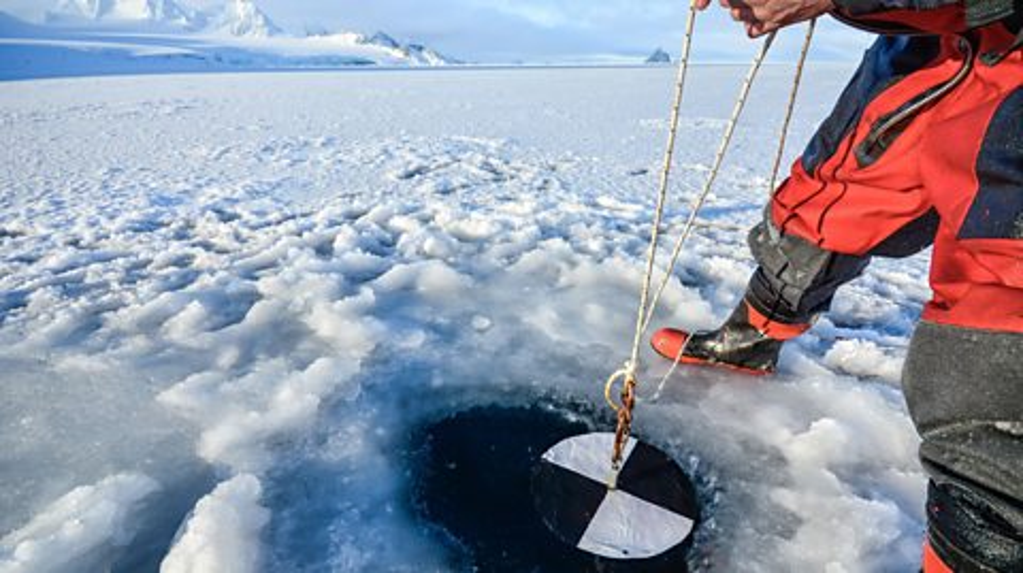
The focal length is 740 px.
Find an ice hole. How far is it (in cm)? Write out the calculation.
Location: (501, 493)
Endpoints: (414, 431), (683, 571)
Size in pixels = √((683 - 414)² + (571 - 431)²) = 303 px
Physical size ≈ 50.2 cm
Depth = focal length × physical size / size in pixels = 740 × 50.2 / 303 = 122.6 cm
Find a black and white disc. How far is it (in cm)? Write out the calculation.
Location: (619, 510)
Endpoints: (533, 476), (697, 520)
Size in pixels = √((697 - 533)² + (520 - 476)²) = 170 px
Physical size ≈ 27.7 cm
Depth = focal length × physical size / size in pixels = 740 × 27.7 / 170 = 120.6 cm
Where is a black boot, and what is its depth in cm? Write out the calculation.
Location: (732, 341)
Endpoints: (653, 346), (806, 329)
Size in pixels = √((806 - 653)² + (346 - 329)²) = 154 px
Physical size ≈ 31.7 cm
Depth = focal length × physical size / size in pixels = 740 × 31.7 / 154 = 152.3 cm
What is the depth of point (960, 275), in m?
0.885
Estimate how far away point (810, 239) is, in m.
1.321
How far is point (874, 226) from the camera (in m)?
1.216
